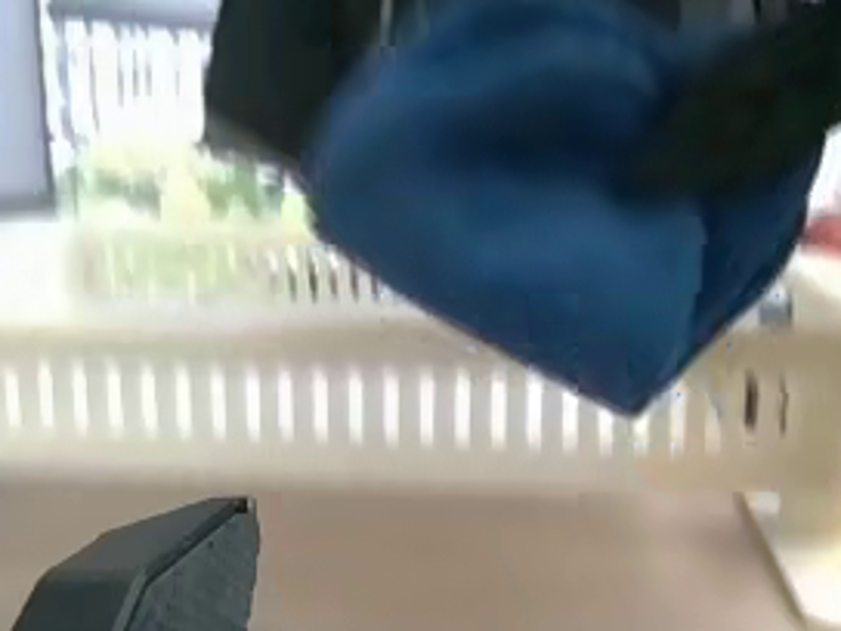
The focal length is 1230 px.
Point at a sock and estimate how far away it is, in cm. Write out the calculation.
Position in the image: (530, 168)
Endpoints: (360, 65), (768, 285)
Apparent span = √((768 − 360)² + (285 − 65)²) = 464 px
True span ≈ 10.4 cm
Distance from the camera = focal length × true span ÷ apparent span = 1230 × 10.4 ÷ 464 = 27.6 cm
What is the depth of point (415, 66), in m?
0.255
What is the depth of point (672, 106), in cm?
26.0
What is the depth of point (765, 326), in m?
0.305
